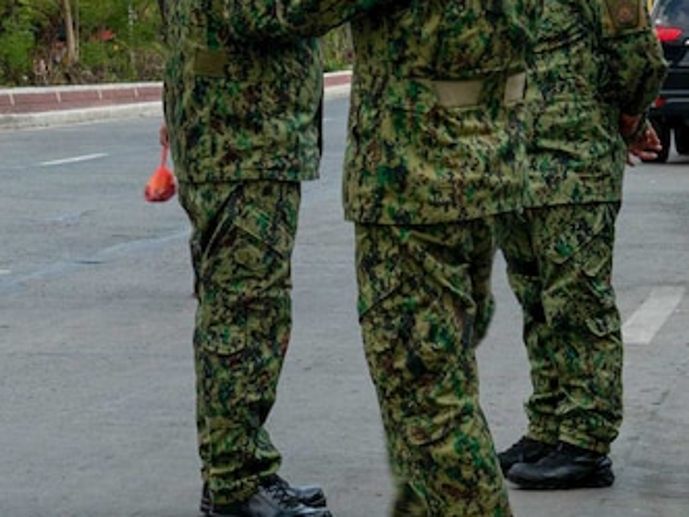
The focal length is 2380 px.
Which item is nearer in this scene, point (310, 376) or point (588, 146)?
point (588, 146)

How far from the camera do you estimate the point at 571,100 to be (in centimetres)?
706

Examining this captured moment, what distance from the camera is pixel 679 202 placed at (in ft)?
59.6

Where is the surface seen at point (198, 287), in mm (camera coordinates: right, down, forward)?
(-388, 77, 6336)

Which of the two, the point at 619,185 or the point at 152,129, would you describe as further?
the point at 152,129

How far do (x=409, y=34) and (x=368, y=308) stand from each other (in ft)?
1.88

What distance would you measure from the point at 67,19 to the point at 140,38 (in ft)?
16.2

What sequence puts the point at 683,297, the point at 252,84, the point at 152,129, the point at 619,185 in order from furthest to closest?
1. the point at 152,129
2. the point at 683,297
3. the point at 619,185
4. the point at 252,84

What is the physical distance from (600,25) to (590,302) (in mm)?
813

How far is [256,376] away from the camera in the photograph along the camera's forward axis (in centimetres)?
619

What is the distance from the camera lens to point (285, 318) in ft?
20.5

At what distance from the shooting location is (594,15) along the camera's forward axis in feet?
22.9

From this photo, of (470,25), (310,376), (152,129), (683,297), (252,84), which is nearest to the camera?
(470,25)

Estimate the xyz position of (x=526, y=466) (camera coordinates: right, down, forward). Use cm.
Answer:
(53, 60, 692)

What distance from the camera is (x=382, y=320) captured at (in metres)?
4.90

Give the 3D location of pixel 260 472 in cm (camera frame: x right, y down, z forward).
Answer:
(-22, 56, 625)

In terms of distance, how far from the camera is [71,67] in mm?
42961

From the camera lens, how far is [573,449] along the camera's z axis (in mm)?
6910

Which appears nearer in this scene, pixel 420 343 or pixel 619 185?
pixel 420 343

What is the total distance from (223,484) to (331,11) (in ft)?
5.81

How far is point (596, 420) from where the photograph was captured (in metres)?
6.93

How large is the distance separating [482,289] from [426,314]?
148cm

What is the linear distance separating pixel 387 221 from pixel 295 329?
5.76 metres
